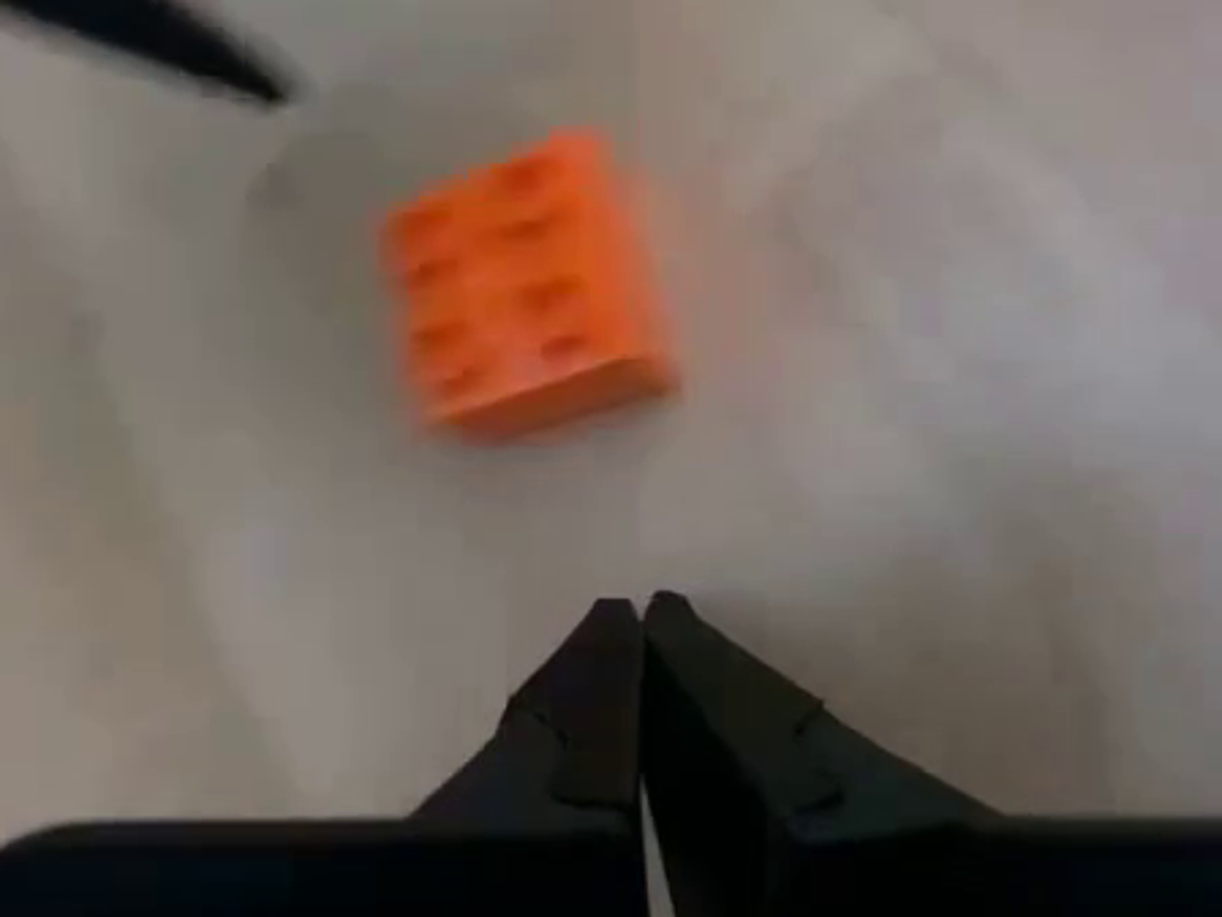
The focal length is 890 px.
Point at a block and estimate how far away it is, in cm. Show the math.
Pixel: (526, 278)
Edges: (483, 168), (560, 423)
Apparent size = √((560 − 483)² + (423 − 168)²) = 266 px
True size ≈ 3.6 cm
Distance from the camera = focal length × true size / apparent size = 890 × 3.6 / 266 = 12.0 cm
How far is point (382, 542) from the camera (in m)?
0.14
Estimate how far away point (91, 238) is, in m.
0.18
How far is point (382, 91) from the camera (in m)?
0.15
